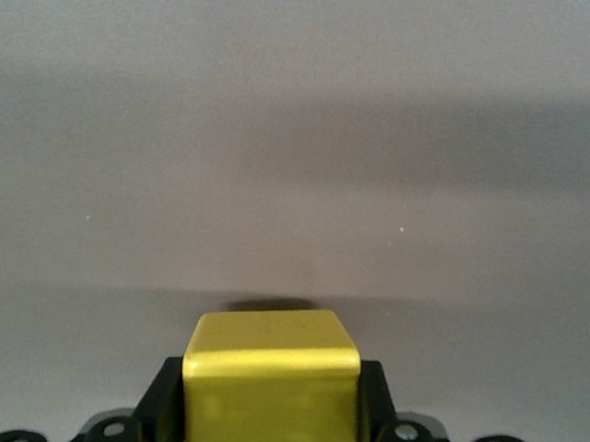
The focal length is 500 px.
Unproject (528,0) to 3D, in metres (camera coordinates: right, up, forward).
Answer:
(0.074, 0.070, 0.153)

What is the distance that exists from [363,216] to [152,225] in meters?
0.077

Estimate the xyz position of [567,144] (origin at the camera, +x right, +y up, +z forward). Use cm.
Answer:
(9.4, 2.6, 17.0)

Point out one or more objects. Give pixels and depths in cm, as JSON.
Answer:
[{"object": "small bright yellow cube", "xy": [269, 412], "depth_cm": 14.0}]

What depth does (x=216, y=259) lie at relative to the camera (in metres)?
0.191

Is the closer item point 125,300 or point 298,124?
point 298,124

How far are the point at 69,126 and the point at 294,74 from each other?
8.0cm

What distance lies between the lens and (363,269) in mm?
190

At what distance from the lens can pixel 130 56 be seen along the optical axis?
16.5 centimetres

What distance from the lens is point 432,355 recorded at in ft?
0.666

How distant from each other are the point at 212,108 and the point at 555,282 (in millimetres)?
143

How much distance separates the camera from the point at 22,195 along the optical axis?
0.604 feet

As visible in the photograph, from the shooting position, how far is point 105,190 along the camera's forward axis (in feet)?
0.598

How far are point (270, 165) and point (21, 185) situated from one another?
91 millimetres

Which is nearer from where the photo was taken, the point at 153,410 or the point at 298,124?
the point at 153,410

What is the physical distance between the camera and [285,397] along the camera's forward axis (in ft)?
0.458

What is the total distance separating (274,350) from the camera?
5.58 inches

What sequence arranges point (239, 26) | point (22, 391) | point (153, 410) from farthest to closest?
1. point (22, 391)
2. point (239, 26)
3. point (153, 410)
